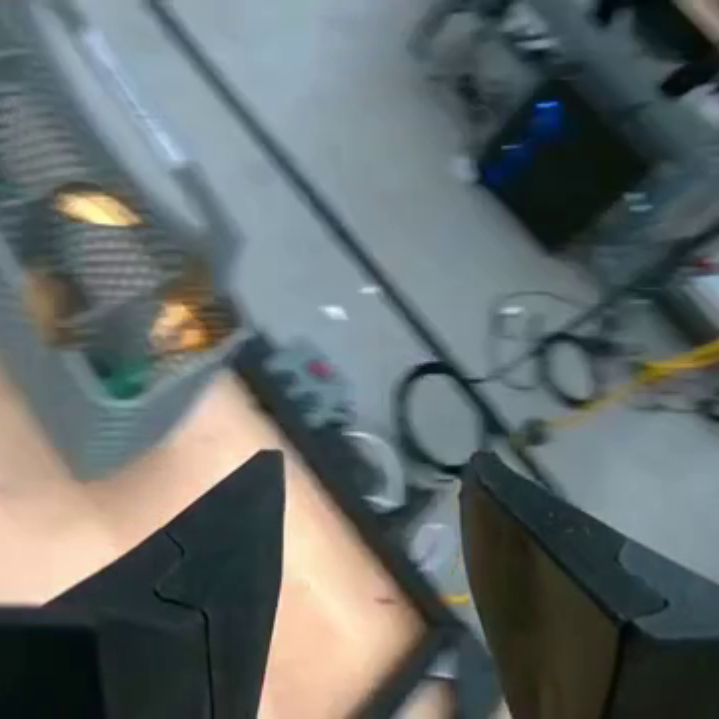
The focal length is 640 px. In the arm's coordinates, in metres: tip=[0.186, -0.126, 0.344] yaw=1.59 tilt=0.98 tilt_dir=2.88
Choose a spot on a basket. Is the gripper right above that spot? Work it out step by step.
Basket: pixel (30, 238)
Where the gripper would land: (106, 687)
Offset right in the image ≈ -0.104 m
Offset up in the image ≈ 0.259 m
Image right, in the arm's axes = (cos(yaw), sin(yaw)) = (cos(1.59), sin(1.59)) = (-0.019, 1.000)
Image up, in the arm's axes = (-sin(yaw), cos(yaw)) = (-1.000, -0.019)
Move = offset right * image right + offset up * image up = -0.104 * (-0.019, 1.000) + 0.259 * (-1.000, -0.019) = (-0.257, -0.109) m
New position = tip + move = (0.186, -0.126) + (-0.257, -0.109) = (-0.071, -0.235) m
Distance to move = sqrt((-0.257)^2 + (-0.109)^2) = 0.279 m
Lined up (within 0.02 m)? 0.279 >= 0.02, so no
